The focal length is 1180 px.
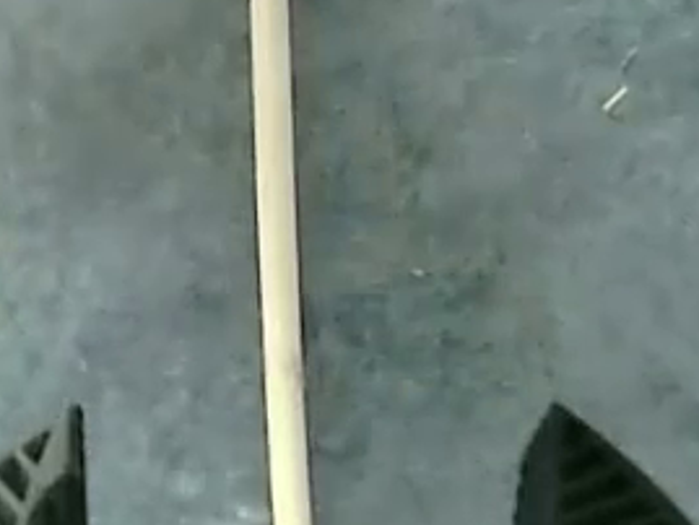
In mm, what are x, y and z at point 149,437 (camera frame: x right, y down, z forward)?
(-28, 25, 165)

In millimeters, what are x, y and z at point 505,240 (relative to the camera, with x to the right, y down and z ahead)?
(21, -3, 164)

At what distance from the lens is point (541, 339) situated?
0.17 meters

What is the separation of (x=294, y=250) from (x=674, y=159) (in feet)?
0.17

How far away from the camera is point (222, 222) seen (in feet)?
0.52

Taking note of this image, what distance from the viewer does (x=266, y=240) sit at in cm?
16.0

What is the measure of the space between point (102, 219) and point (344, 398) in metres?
0.04

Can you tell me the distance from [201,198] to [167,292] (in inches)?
0.55

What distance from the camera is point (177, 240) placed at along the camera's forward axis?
0.16m

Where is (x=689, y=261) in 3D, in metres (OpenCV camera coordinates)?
(0.045, 0.000, 0.167)

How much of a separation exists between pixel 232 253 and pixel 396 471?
39 millimetres

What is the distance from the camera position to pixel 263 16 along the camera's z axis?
15.3cm

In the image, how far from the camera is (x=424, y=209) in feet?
0.53

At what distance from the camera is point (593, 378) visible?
0.558ft

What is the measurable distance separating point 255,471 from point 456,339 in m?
0.03

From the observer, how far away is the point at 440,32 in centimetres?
15.6

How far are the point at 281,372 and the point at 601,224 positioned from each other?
1.85 inches

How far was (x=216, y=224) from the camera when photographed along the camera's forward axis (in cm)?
15.9
